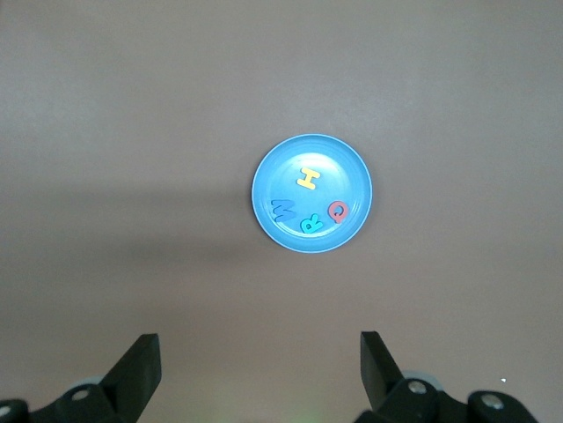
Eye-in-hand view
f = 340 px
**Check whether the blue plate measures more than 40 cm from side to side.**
nope

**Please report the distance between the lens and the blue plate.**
around 57.4 cm

